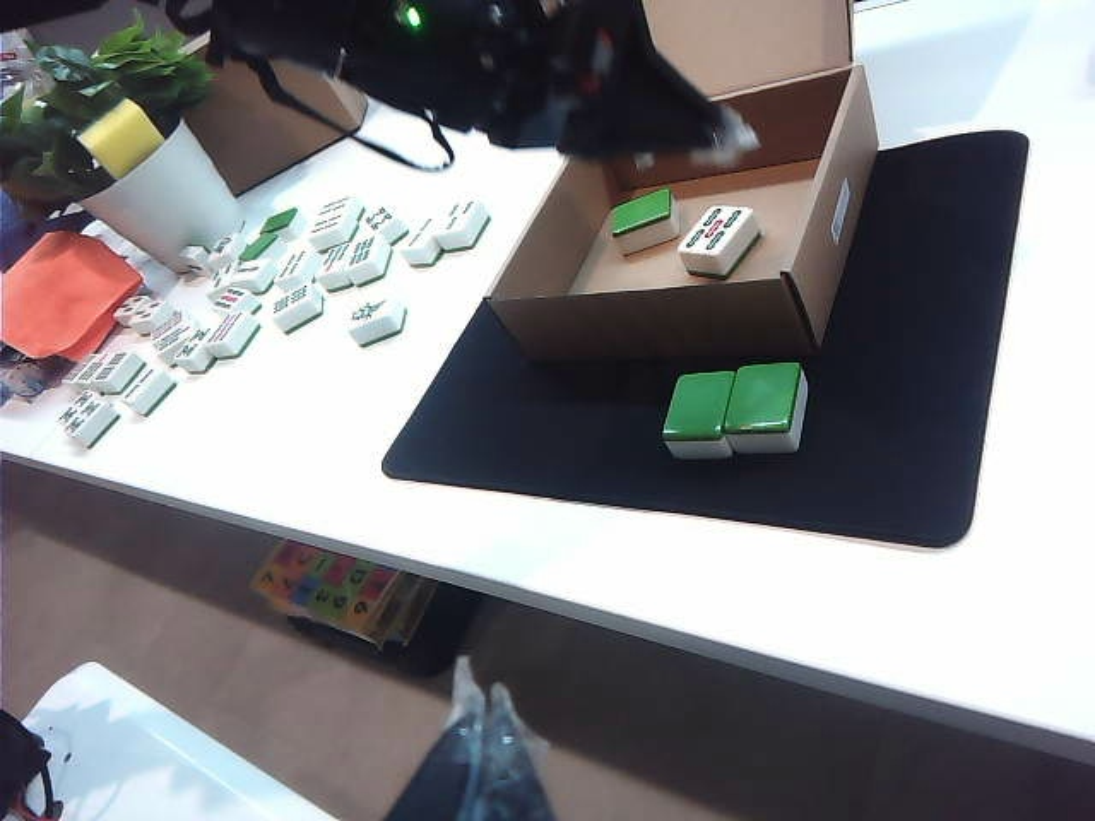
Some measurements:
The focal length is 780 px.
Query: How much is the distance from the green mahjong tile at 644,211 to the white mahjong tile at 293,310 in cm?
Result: 35.7cm.
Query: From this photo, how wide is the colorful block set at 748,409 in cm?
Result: 4.4cm.
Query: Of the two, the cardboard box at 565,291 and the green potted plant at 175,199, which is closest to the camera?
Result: The cardboard box.
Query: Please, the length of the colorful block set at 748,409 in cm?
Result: 6.9cm.
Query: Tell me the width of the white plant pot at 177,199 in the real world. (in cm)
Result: 13.1cm.
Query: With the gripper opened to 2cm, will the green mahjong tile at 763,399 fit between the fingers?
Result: No.
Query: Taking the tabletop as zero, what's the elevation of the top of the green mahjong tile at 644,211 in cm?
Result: 2.6cm.
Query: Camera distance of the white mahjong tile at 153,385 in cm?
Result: 76.2cm.
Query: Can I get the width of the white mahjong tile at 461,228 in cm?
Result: 5.0cm.
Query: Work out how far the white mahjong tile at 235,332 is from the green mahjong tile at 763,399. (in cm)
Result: 55.5cm.
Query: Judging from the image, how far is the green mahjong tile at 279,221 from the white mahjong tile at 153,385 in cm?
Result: 24.2cm.
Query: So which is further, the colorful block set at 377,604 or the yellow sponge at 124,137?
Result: The colorful block set.
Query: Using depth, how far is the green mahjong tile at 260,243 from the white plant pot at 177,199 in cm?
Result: 14.1cm.
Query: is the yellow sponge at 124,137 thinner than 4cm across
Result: No.
